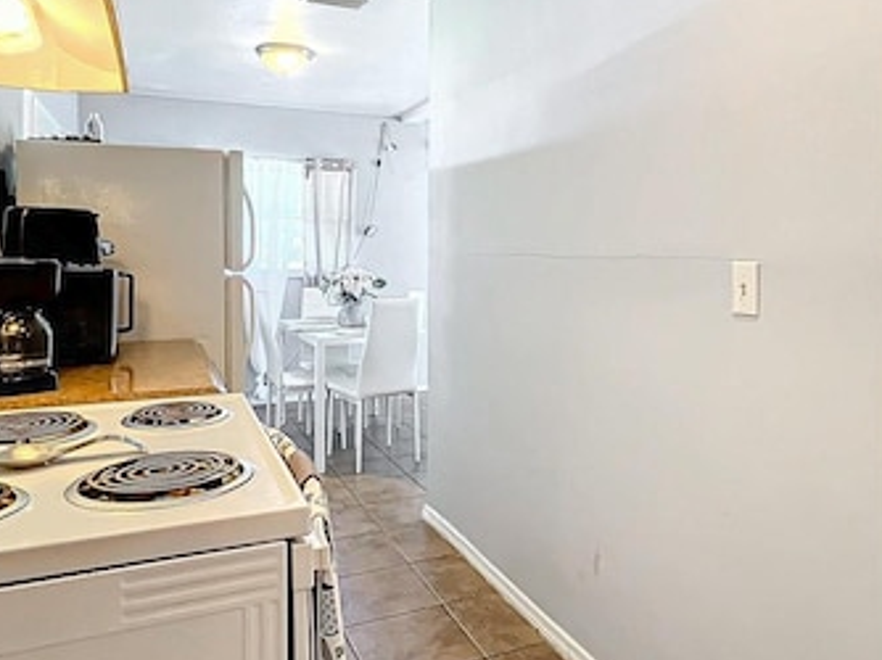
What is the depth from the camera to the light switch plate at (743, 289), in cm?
158.1
